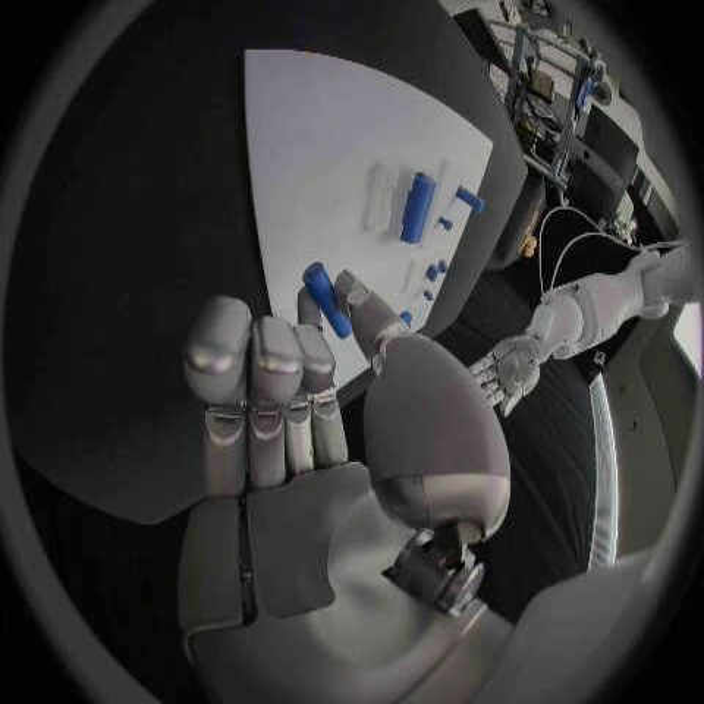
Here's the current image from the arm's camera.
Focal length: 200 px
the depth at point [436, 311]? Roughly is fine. Approx. 55cm
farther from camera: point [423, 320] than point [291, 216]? Yes
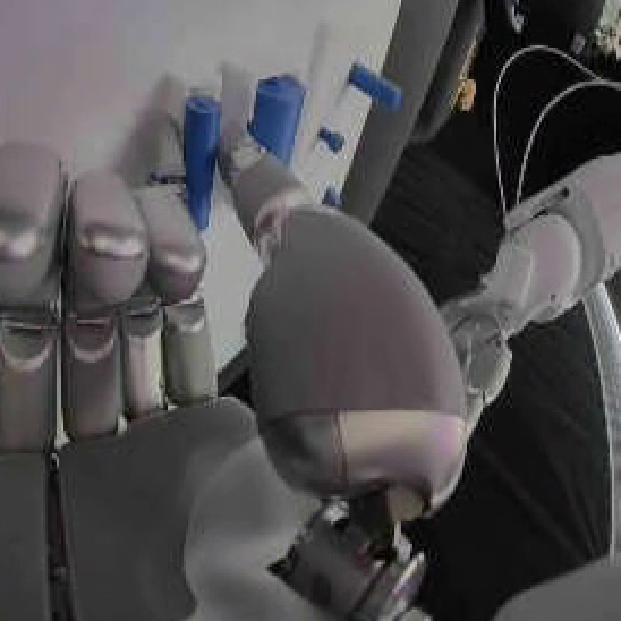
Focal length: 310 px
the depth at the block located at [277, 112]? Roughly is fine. Approx. 13cm
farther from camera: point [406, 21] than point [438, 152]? No
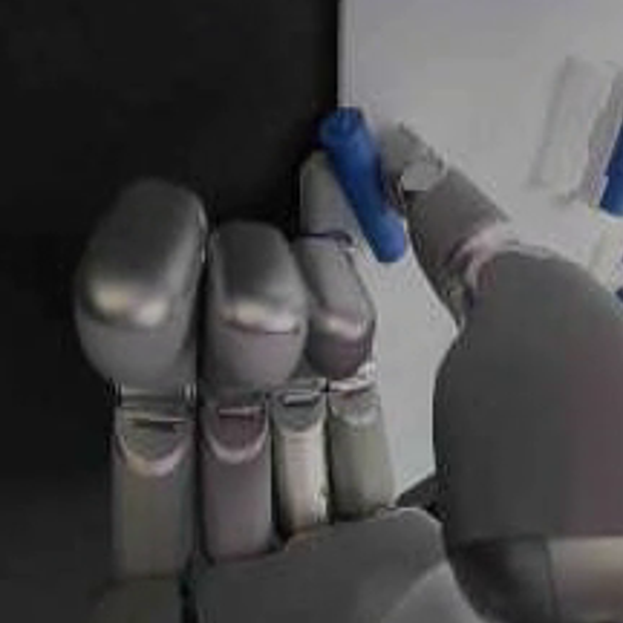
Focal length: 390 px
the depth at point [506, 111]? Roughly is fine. Approx. 14cm
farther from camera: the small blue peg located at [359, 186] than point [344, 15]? Yes
